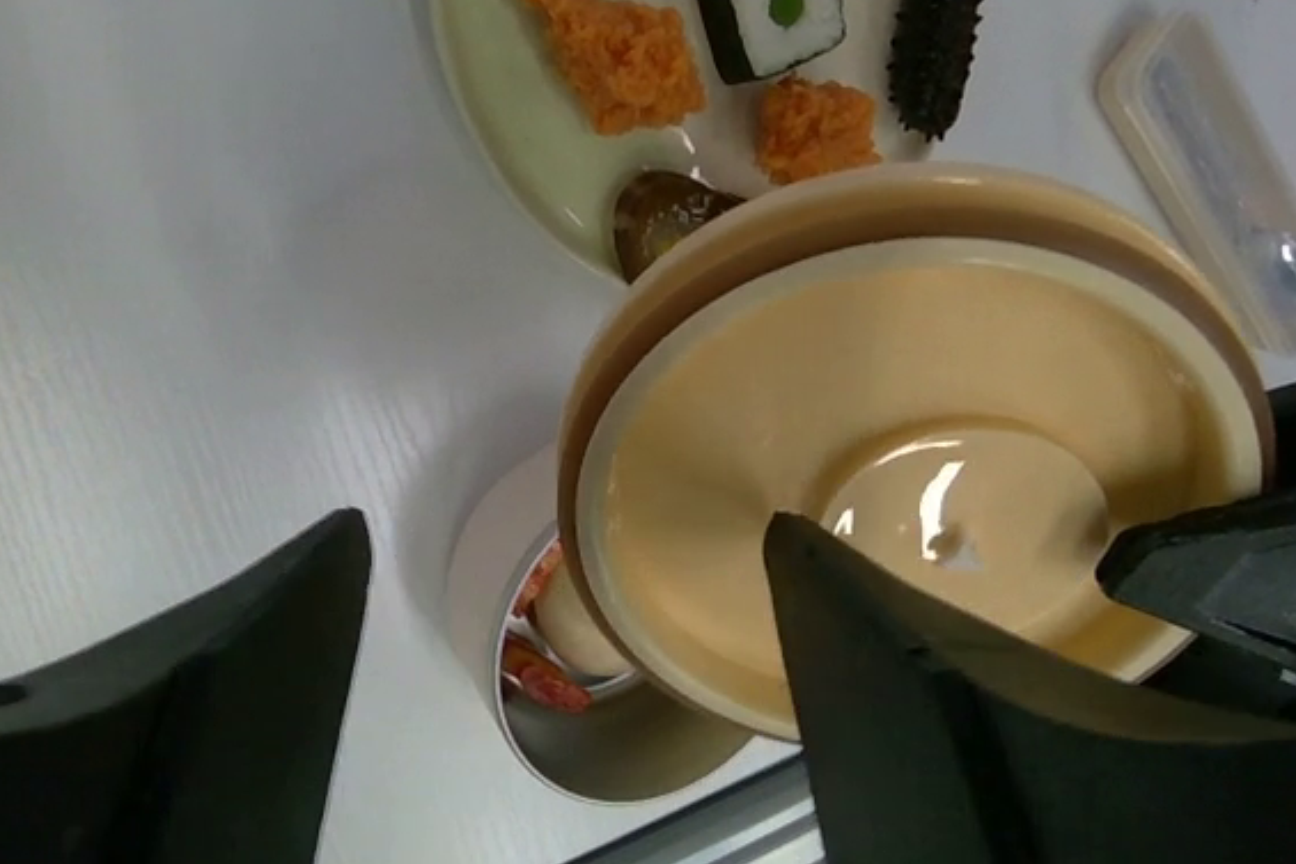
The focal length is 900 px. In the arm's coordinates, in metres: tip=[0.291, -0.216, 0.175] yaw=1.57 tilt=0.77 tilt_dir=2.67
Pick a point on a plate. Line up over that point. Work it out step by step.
Plate: at (478, 67)
Going straight down, the gripper lands at: (565, 528)
Offset right in the image ≈ 0.033 m (as if seen from straight overhead; perspective puts the point's pixel left of the landing spot)
Offset up in the image ≈ 0.102 m
Image right, in the arm's axes = (cos(yaw), sin(yaw)) = (cos(1.57), sin(1.57)) = (0.001, 1.000)
Image up, in the arm's axes = (-sin(yaw), cos(yaw)) = (-1.000, 0.001)
Move = offset right × image right + offset up × image up = 0.033 × (0.001, 1.000) + 0.102 × (-1.000, 0.001) = (-0.102, 0.033) m
Target = tip + move = (0.291, -0.216) + (-0.102, 0.033) = (0.189, -0.183) m
Distance to move = √((-0.102)² + 0.033²) = 0.107 m
Lined up before the move (within 0.02 m)? 0.107 ≥ 0.02, so no
